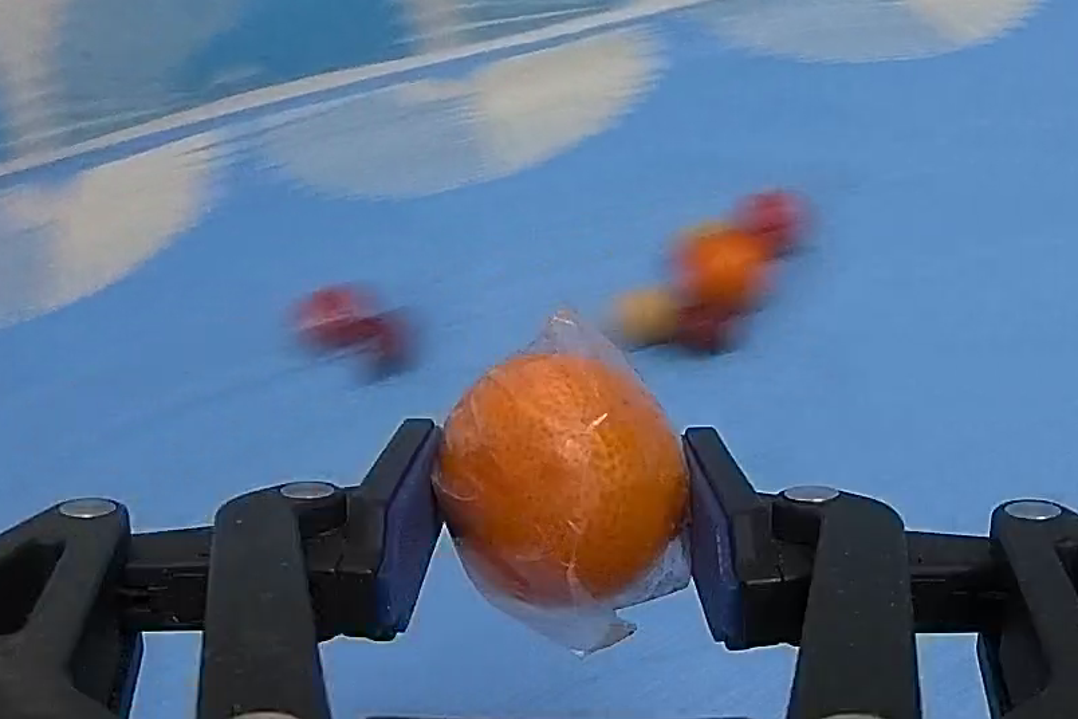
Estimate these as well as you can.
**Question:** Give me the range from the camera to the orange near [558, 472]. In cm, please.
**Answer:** About 11.8 cm

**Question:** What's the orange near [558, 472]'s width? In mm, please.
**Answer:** About 33 mm

